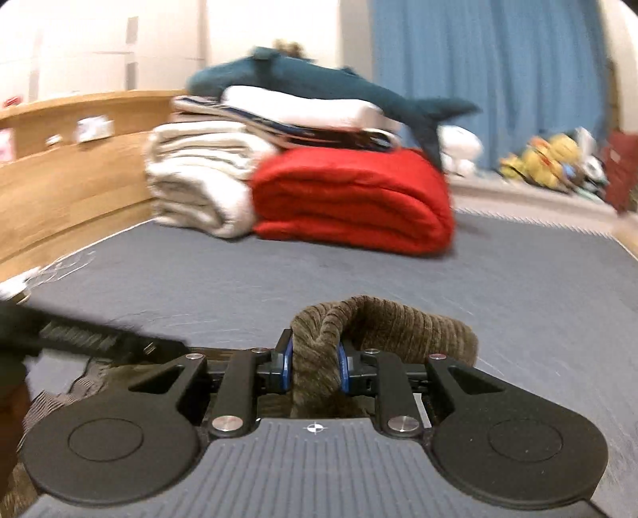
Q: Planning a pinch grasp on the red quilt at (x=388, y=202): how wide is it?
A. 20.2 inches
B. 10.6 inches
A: B
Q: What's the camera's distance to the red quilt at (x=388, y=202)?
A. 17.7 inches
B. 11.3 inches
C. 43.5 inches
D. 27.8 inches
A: D
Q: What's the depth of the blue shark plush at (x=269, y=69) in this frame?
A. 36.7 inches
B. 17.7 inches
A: A
